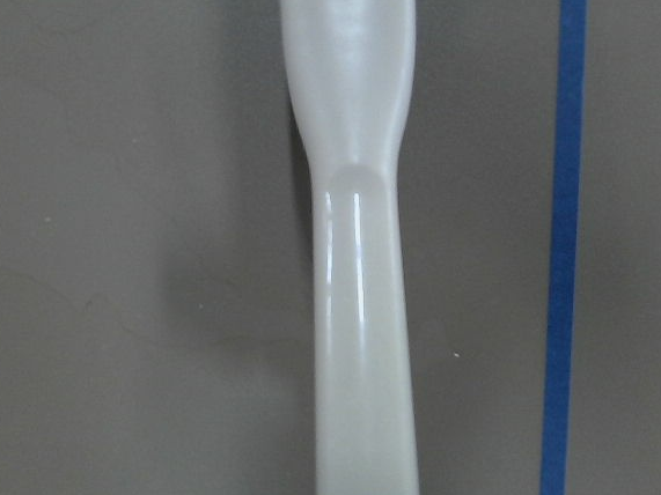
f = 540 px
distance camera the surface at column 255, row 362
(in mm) 217 millimetres.
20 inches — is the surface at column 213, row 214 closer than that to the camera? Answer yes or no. Yes.
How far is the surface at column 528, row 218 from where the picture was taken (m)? 0.213 metres.
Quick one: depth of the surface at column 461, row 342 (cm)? 21.7 centimetres.
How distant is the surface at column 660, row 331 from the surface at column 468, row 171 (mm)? 100 millimetres.
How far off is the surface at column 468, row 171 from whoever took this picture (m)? 0.212 metres.
